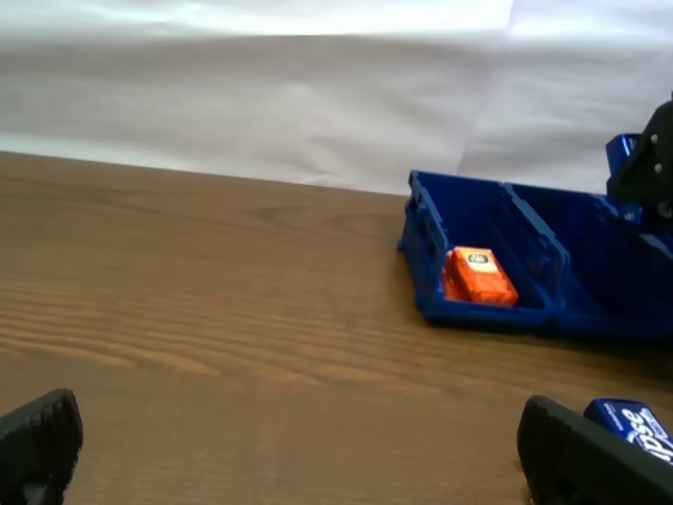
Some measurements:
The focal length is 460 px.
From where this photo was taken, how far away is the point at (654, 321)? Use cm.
40.2 centimeters.
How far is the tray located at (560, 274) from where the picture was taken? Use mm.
376 millimeters.
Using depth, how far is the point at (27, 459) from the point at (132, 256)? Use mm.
363 millimeters.
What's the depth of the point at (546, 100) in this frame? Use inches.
23.4 inches.
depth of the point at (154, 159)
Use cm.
58.9 centimeters.
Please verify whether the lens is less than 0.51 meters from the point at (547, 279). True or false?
True.
